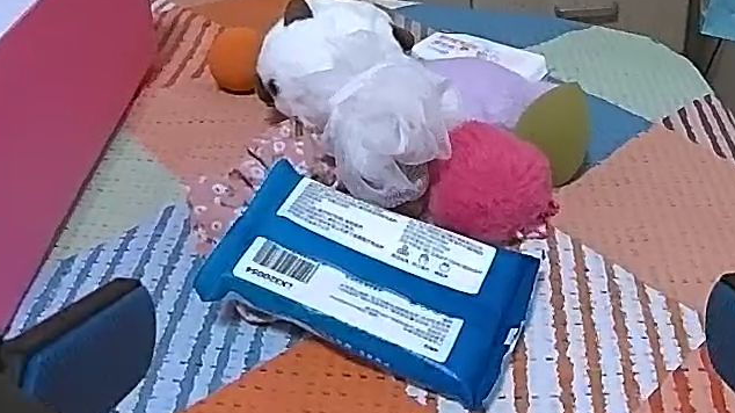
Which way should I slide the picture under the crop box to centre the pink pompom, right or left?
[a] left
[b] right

a

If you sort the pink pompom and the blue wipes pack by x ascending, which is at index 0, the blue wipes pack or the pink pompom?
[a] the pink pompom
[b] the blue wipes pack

b

